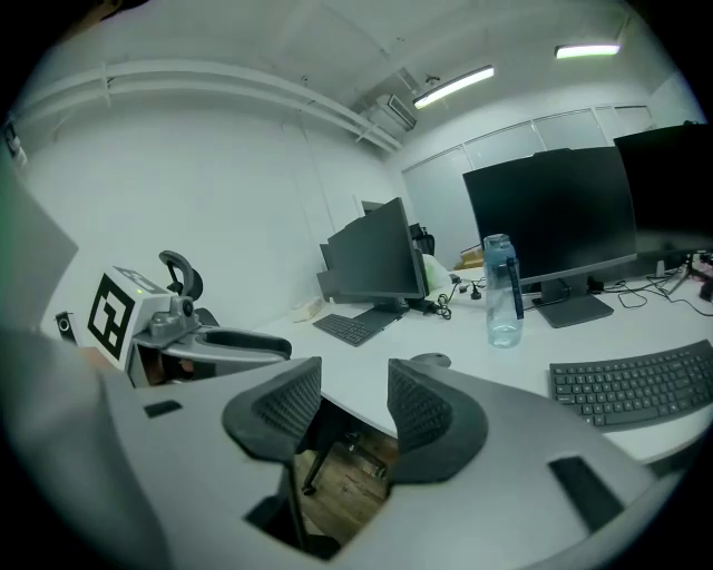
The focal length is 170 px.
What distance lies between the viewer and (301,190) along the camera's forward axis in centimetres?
154.4

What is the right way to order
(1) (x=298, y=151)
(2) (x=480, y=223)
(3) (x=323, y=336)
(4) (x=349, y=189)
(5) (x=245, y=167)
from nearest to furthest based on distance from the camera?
(2) (x=480, y=223), (3) (x=323, y=336), (5) (x=245, y=167), (1) (x=298, y=151), (4) (x=349, y=189)

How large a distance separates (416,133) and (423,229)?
1.800m

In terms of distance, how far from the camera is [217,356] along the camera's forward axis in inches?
3.59

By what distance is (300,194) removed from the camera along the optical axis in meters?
1.527

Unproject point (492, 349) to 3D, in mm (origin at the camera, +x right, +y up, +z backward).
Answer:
(329, -170, -322)

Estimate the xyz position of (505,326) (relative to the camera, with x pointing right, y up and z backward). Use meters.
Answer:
(0.333, -0.108, -0.297)

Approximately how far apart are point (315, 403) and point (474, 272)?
116.1cm

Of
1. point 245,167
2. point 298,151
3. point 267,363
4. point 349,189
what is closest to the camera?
point 267,363

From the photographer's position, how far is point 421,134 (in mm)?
2268

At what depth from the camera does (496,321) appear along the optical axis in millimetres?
316

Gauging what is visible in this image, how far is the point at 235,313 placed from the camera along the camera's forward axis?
3.339 feet

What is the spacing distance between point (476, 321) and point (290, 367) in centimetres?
57.5

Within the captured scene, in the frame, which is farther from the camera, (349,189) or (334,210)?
(349,189)

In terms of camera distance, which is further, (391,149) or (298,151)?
(391,149)

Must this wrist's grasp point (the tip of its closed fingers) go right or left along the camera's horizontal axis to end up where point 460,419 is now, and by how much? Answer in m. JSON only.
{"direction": "right", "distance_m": 0.047}

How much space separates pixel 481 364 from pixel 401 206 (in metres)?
0.470

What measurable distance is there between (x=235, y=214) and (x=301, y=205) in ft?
2.069

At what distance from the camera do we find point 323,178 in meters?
1.772

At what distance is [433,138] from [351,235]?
290.4cm

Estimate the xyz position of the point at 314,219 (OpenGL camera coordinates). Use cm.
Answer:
(-42.0, 59.5, -161.6)

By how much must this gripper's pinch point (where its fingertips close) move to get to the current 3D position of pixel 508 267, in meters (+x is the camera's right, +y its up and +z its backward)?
(0.313, 0.075, -0.163)

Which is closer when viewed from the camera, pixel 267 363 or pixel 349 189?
pixel 267 363

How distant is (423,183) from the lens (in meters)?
2.566

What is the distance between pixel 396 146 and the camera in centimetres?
253.2

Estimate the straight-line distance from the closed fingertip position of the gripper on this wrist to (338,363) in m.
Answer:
0.425

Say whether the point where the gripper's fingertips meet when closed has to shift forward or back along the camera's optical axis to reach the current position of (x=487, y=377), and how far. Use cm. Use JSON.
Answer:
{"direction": "forward", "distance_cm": 14.9}
